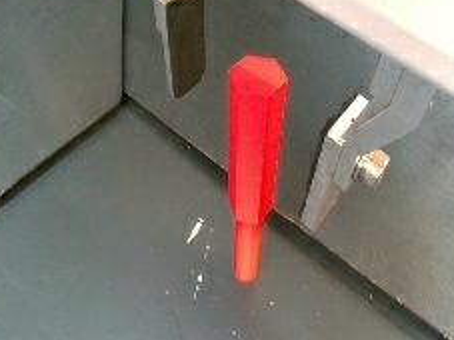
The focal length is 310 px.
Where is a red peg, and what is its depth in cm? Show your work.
Location: (253, 167)
Opposite edges: (227, 169), (277, 169)
Size in the image = 277 − 227 = 50 px
Actual size ≈ 2.2 cm
Distance = focal length × actual size ÷ size in the image = 310 × 2.2 ÷ 50 = 13.6 cm
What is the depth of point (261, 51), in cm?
21.4
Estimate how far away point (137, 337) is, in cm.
17.1
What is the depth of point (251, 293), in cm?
18.4
